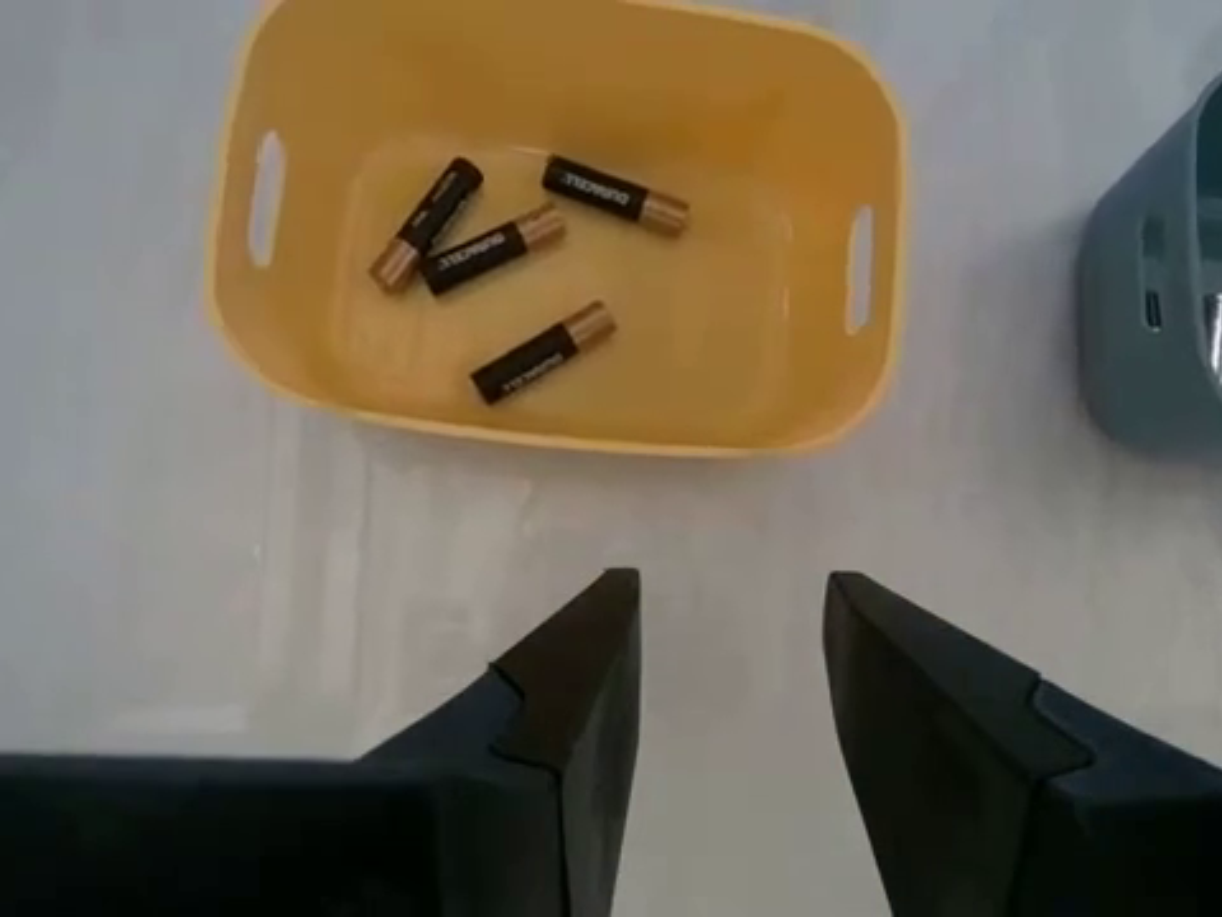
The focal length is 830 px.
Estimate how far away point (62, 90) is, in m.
0.24
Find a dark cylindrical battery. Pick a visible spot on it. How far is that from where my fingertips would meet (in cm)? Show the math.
Where the fingertips would meet: at (709, 611), depth ≈ 11.0 cm
Dark cylindrical battery: at (584, 329), depth ≈ 23.1 cm
Forward = object depth − fingertip depth = 23.1 − 11.0 = 12.1 cm
Right of the fingertips ≈ -2.4 cm
Down from the fingertips ≈ -5.7 cm
Total distance = √(forward² + right² + down²) = √(12.1² + (-2.4)² + (-5.7)²) = 13.6 cm
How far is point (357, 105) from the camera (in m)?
0.22
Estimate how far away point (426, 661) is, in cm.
22.7
